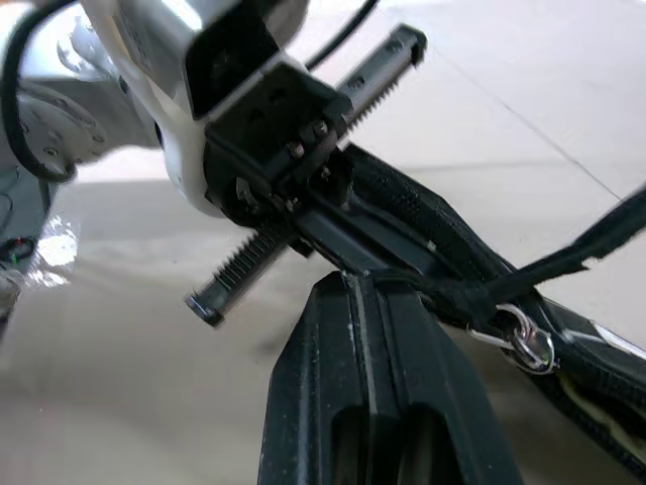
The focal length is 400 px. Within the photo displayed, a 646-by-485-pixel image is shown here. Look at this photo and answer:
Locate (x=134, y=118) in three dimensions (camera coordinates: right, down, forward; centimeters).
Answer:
(-8.1, -5.5, 17.6)

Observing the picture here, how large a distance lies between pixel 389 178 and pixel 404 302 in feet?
0.22

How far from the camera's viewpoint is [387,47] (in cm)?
13.8

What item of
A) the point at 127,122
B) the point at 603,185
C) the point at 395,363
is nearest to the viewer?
the point at 395,363

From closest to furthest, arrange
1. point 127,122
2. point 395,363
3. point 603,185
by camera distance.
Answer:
point 395,363 → point 127,122 → point 603,185

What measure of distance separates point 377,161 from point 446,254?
4.0 centimetres

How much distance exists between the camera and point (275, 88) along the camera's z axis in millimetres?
128

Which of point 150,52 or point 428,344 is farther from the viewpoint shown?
point 150,52

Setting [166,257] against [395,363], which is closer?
[395,363]

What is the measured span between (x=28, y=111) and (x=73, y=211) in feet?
0.42

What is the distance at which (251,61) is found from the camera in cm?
12.8

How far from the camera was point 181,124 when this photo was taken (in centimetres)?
12.6

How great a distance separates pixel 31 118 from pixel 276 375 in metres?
0.17

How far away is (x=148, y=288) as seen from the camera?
0.743ft

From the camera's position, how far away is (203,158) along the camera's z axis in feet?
0.45

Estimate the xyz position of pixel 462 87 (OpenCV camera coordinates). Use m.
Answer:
(0.144, -0.153, 0.391)

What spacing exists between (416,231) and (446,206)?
12 mm

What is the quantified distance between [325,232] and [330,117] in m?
0.04

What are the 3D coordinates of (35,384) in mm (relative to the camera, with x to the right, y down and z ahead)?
(-134, 68, 187)

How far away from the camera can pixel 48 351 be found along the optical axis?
20.1 centimetres

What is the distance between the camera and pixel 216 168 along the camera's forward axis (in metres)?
0.14

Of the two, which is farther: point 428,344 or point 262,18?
point 262,18

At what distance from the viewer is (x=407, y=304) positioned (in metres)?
0.07
